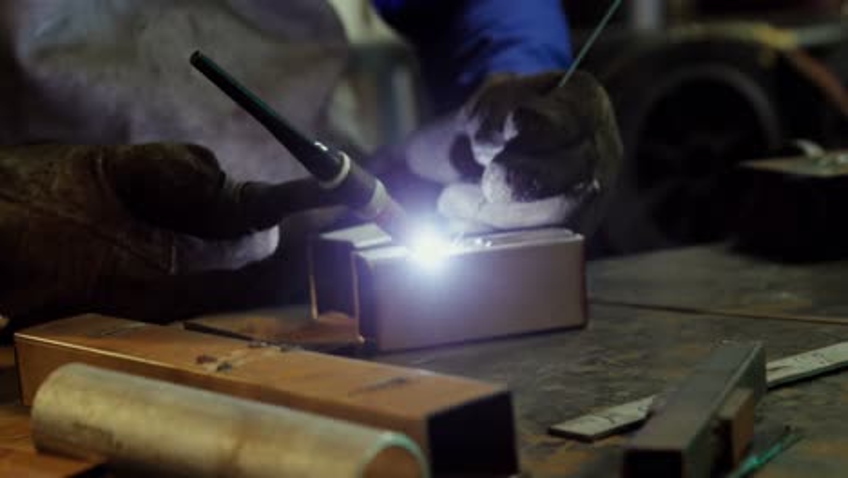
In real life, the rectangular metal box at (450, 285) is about 0.16 metres long.
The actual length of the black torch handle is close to 0.10 metres.
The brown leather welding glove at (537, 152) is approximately 0.13 metres in width.
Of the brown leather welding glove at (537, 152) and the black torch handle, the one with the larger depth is the brown leather welding glove.
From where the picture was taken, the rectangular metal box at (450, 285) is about 1.20 metres away.
